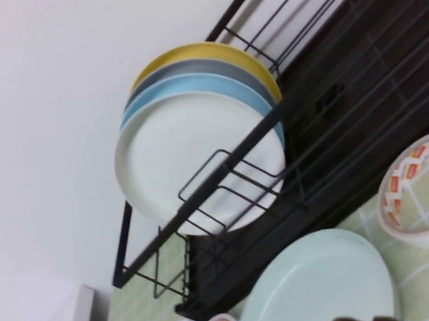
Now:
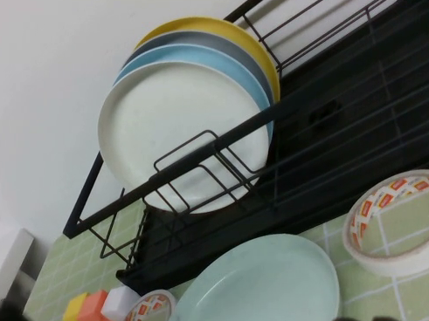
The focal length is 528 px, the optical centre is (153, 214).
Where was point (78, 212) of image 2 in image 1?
[120, 261]
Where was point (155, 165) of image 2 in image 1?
[180, 196]
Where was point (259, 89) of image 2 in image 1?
[257, 96]
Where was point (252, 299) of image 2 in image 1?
[309, 303]
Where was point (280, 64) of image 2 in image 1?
[275, 61]
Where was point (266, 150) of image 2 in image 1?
[281, 151]
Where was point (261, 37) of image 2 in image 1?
[249, 43]
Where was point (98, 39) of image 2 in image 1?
[98, 91]
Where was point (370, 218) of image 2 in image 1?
[402, 192]
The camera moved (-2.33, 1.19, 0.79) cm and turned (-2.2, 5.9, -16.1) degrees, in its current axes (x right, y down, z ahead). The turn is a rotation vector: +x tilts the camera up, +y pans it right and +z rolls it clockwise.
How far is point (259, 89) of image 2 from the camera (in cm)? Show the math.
Match in image 1: (257, 96)
Lens distortion: small
With the camera's turn undone = (257, 96) rotated by (2.2, -5.9, 16.1) degrees = (234, 103)
Shift in x = 234 - 259 = -25 px
Pixels from centre = 234 - 153 = 81 px
Depth = (focal length * move right - pixels from centre * move ahead) / shift = (528 * (-2.33) - 81 * 0.79) / (-25) = (-1230.24 - 63.99) / (-25) = -1294.23 / (-25) = 51.8 cm
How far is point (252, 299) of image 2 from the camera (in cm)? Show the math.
Match in image 1: (309, 303)
Lens distortion: small
With the camera's turn undone = (309, 303) rotated by (2.2, -5.9, 16.1) degrees = (224, 312)
Shift in x = 224 - 252 = -28 px
Pixels from centre = 224 - 153 = 71 px
Depth = (focal length * move right - pixels from centre * move ahead) / shift = (528 * (-2.33) - 71 * 0.79) / (-28) = (-1230.24 - 56.09) / (-28) = -1286.33 / (-28) = 45.9 cm
